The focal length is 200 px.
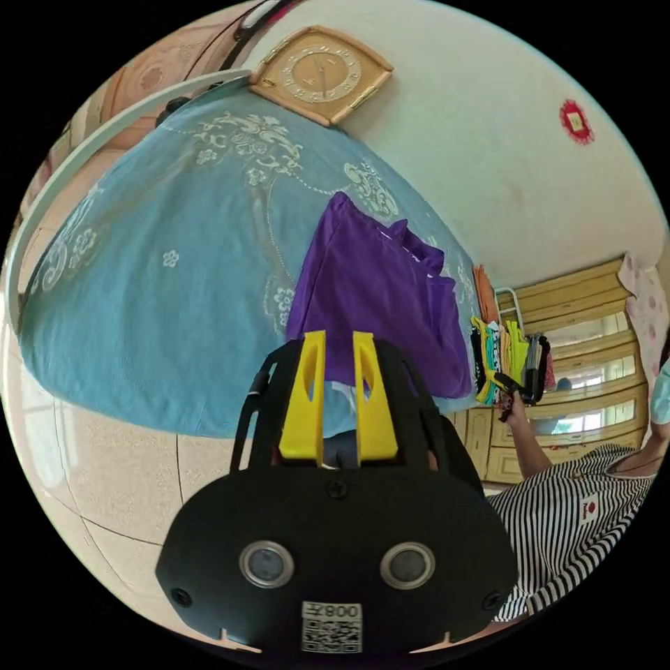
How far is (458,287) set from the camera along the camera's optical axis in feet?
3.258

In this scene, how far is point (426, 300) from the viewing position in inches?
24.03

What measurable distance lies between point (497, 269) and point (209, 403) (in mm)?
2338

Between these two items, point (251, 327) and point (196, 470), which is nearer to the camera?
point (251, 327)

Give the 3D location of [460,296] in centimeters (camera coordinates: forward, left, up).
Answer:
(97.5, -69.6, 25.2)

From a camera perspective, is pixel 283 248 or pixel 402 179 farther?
pixel 402 179

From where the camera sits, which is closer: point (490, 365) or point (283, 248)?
point (283, 248)

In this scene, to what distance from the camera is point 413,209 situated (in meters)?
0.816

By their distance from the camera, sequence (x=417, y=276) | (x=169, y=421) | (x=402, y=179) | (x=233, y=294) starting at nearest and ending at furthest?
(x=169, y=421) → (x=233, y=294) → (x=417, y=276) → (x=402, y=179)

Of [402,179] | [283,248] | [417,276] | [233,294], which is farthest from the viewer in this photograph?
[402,179]

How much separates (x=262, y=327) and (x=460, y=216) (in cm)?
150.5

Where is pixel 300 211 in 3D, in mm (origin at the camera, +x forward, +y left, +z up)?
(393, 88, 303)

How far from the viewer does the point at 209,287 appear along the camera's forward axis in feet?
0.852

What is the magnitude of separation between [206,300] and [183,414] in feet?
0.569

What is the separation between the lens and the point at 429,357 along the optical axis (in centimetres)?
52.9

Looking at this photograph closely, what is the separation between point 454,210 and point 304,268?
4.312ft

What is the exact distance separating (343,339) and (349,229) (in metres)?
0.285

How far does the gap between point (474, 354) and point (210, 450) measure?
57.53 inches

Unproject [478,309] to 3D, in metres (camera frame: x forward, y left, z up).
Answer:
(1.223, -1.039, 0.234)

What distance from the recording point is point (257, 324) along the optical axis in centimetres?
29.9

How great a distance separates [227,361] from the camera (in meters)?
0.263

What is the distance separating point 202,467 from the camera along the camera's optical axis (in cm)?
66.6

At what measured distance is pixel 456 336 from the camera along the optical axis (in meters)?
0.720
